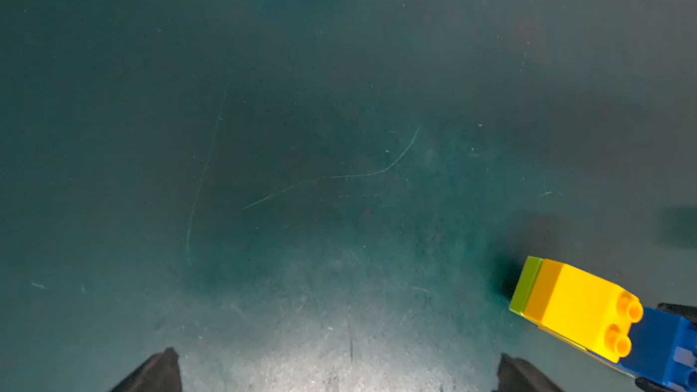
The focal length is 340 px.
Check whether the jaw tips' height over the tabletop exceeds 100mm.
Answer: No.
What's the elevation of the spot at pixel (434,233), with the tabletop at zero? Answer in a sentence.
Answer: Measured up from the tabletop, the spot at pixel (434,233) is at 0mm.
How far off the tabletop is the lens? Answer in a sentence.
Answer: The lens's height over the tabletop is 177mm.
